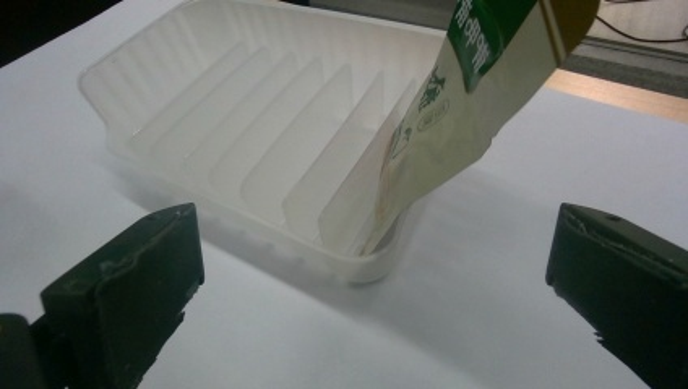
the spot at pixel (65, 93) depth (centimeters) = 38.3
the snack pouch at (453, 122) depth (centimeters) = 12.5
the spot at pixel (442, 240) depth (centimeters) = 23.3
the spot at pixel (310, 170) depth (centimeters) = 19.9
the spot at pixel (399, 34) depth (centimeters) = 22.8
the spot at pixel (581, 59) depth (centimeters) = 130.8
